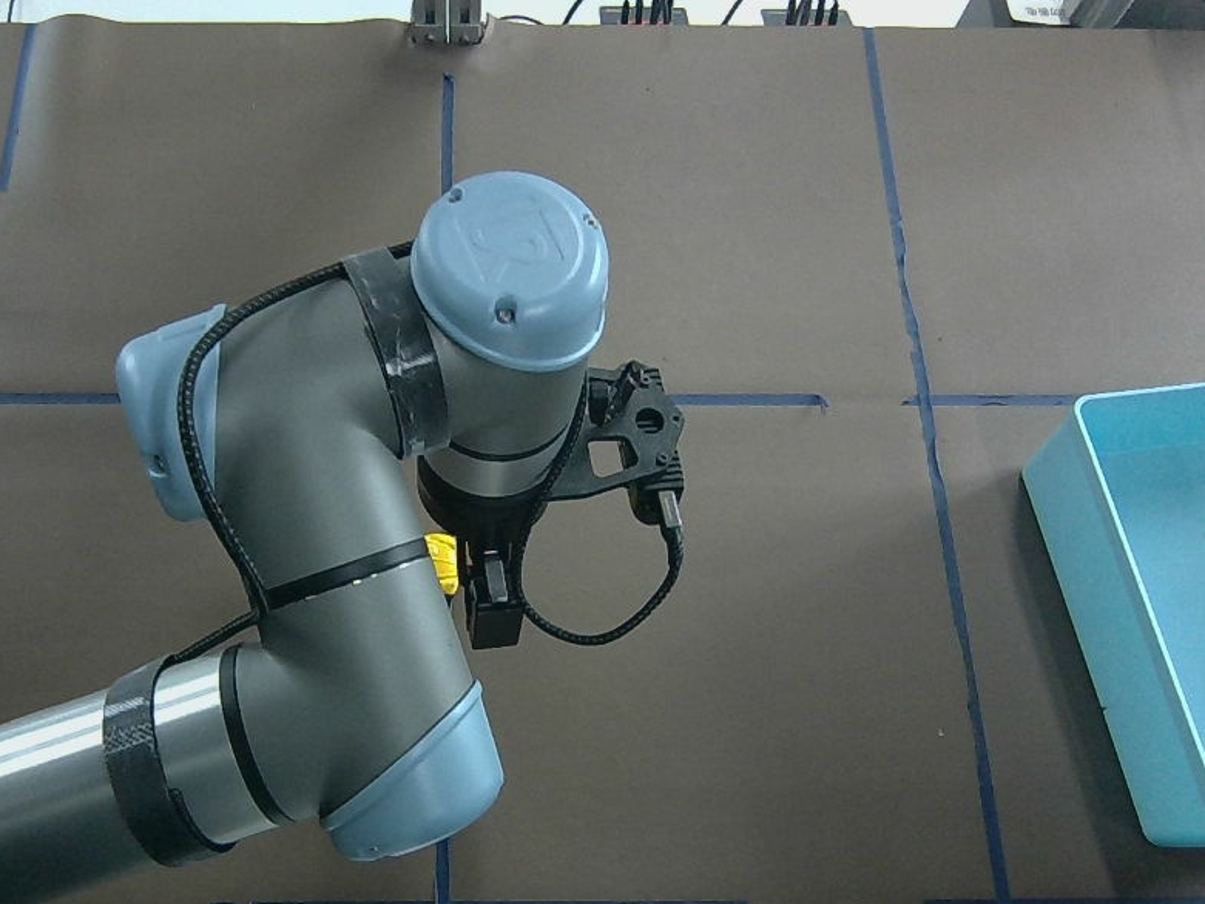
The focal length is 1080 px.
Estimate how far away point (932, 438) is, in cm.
89.2
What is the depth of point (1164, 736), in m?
0.739
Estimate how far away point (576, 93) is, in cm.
101.9
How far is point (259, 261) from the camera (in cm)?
39.1
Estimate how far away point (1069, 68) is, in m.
1.029
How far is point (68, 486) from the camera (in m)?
0.864
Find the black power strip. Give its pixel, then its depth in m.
(815, 10), 1.126 m
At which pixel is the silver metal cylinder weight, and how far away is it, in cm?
(1097, 0), 107.8 cm
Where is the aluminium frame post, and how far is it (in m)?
(445, 8), 0.989 m
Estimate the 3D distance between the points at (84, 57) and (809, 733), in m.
0.884
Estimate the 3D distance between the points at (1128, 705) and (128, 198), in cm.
91.0
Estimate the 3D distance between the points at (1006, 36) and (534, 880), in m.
0.902
